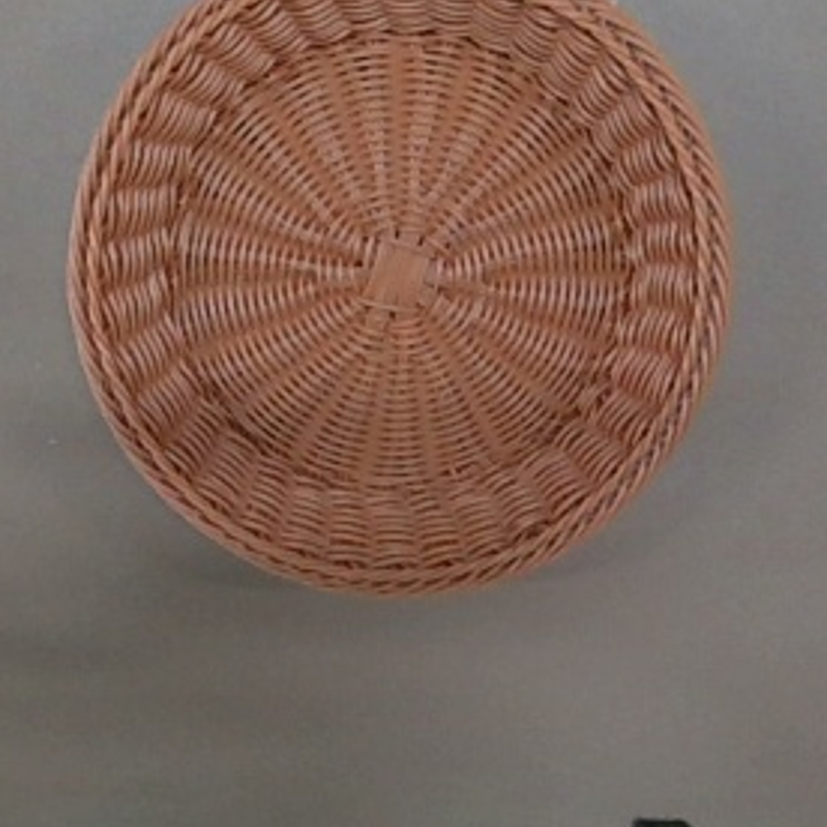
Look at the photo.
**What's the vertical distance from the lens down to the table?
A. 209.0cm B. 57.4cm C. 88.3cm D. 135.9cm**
B

